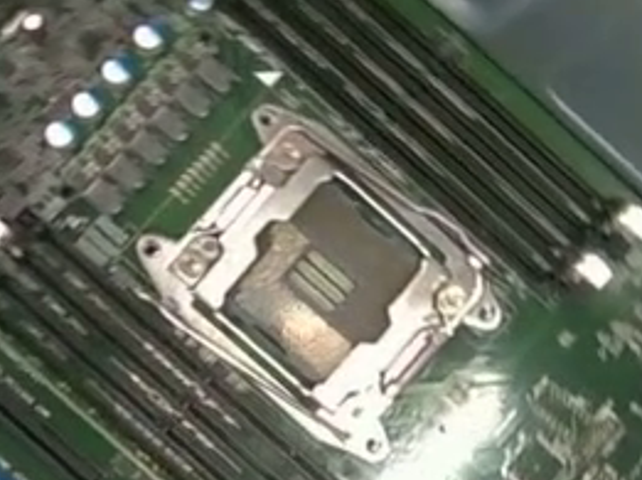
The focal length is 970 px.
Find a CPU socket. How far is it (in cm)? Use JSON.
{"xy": [313, 276], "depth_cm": 31.1}
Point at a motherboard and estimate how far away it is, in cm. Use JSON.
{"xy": [178, 274], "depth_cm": 30.7}
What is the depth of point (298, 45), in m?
0.314
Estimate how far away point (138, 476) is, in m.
0.307
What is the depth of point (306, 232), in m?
0.309
